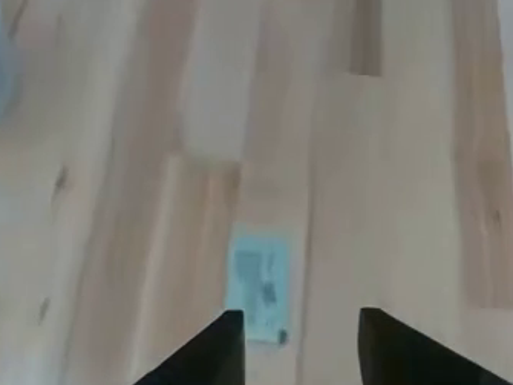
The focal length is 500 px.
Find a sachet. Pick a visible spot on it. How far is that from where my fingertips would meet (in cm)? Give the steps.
Where the fingertips would meet: at (308, 332), depth ~ 11.0 cm
Sachet: at (262, 286), depth ~ 27.8 cm
Forward = object depth - fingertip depth = 27.8 - 11.0 = 16.8 cm
Right of the fingertips ~ -1.0 cm
Down from the fingertips ~ 0.3 cm
Distance = sqrt(forward**2 + right**2 + down**2) = sqrt(16.8**2 + (-1.0)**2 + 0.3**2) = 16.8 cm
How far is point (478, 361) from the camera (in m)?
0.278
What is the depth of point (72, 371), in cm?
25.3
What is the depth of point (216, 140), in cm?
30.9
